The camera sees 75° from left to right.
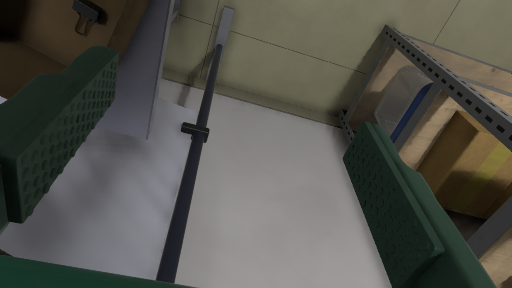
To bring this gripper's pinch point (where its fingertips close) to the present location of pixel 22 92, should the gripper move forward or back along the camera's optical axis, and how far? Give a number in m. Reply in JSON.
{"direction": "back", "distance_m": 0.055}

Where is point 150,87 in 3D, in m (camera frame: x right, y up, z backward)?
(-0.170, 0.091, -0.543)

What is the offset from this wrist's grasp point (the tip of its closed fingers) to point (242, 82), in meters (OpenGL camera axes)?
(-0.048, 0.229, -1.189)

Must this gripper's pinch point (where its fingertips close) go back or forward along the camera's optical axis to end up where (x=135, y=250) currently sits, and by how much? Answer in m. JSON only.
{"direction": "forward", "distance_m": 0.313}

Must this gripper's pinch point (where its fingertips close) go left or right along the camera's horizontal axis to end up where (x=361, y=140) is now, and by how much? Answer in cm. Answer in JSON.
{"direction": "right", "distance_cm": 5.1}

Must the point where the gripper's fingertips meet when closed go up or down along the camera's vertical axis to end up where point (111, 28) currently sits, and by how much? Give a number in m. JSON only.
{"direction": "up", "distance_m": 0.152}

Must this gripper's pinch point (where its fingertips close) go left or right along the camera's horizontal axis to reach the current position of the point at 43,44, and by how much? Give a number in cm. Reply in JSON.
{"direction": "left", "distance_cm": 30.8}

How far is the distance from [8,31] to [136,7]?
0.234 m

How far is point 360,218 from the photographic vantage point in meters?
0.933

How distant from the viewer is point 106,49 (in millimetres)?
126

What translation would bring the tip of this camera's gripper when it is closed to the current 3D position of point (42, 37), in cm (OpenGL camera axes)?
(-30.6, 14.1, -34.6)

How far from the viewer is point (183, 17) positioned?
1192 mm

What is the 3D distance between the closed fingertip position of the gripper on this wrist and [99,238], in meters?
0.400

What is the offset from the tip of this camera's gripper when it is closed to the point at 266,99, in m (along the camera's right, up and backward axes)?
(0.048, 0.164, -1.204)

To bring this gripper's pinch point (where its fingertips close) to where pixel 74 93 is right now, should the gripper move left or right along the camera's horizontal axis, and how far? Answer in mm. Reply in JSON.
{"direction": "left", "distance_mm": 47}

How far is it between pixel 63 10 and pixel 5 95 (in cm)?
14.7

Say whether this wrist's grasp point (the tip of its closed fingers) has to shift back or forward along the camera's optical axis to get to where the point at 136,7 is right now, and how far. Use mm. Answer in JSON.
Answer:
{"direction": "forward", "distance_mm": 252}

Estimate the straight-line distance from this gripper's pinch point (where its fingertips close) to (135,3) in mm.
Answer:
302

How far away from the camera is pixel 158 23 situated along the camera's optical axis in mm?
487

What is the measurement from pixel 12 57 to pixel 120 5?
16.3 centimetres
